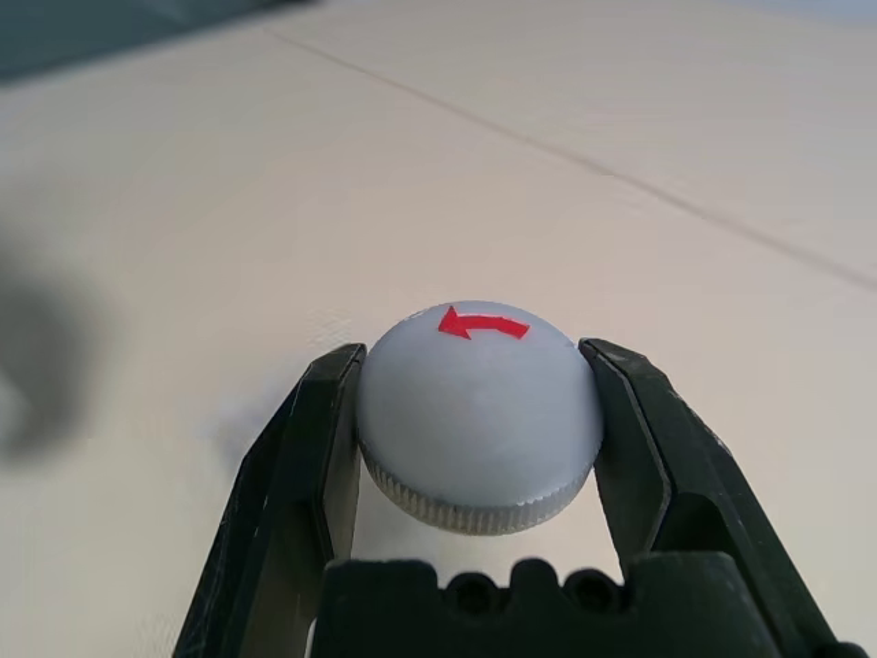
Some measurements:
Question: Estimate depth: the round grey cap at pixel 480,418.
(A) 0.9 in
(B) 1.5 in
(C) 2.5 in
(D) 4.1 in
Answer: (D)

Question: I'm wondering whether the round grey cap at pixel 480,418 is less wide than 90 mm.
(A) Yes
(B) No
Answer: (A)

